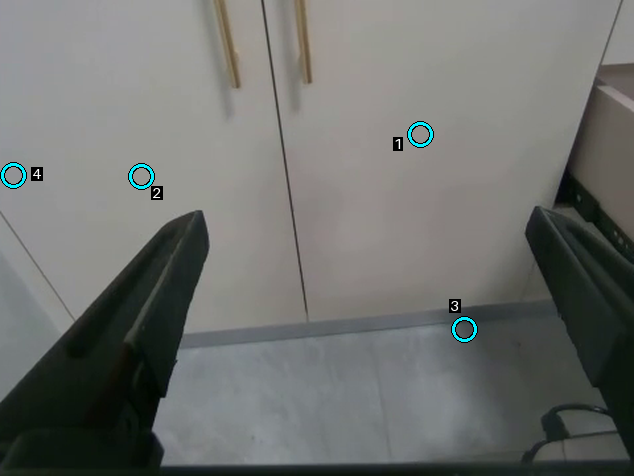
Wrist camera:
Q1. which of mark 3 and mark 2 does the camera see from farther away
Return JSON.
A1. {"estimate": "mark 3"}

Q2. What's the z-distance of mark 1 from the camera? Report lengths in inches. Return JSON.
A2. {"estimate_in": 22.5}

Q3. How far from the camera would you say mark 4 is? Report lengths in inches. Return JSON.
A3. {"estimate_in": 22.5}

